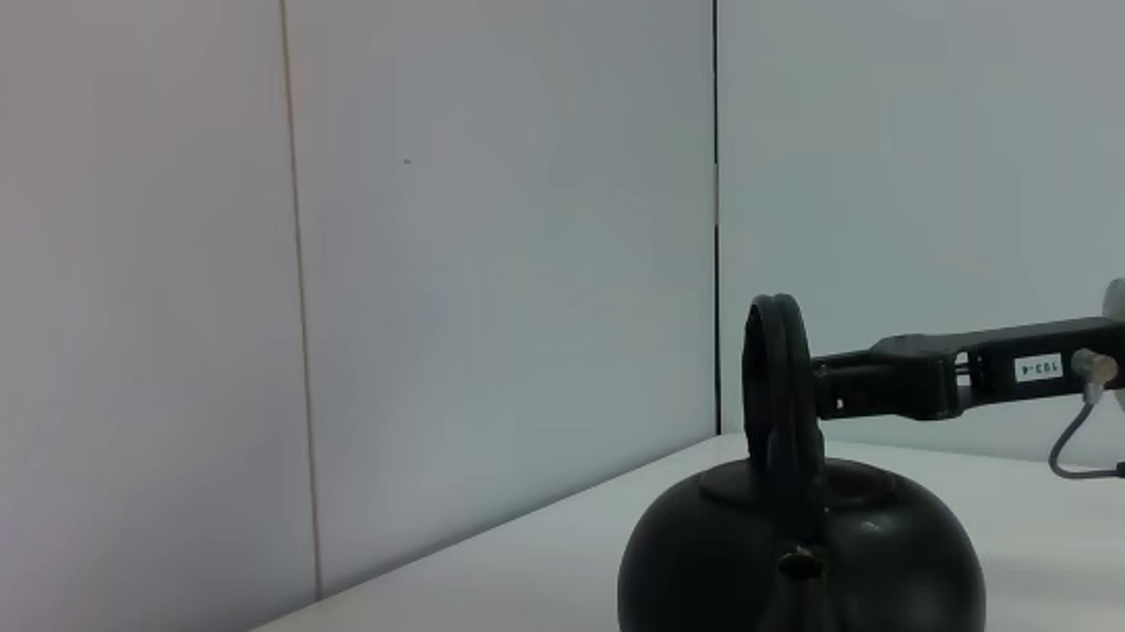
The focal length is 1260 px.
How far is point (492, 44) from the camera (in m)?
0.70
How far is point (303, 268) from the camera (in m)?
0.60
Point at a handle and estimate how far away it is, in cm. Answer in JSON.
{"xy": [782, 378], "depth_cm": 41.1}
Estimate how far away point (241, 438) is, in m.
0.58
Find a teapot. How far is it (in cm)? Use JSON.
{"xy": [806, 622], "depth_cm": 39.7}
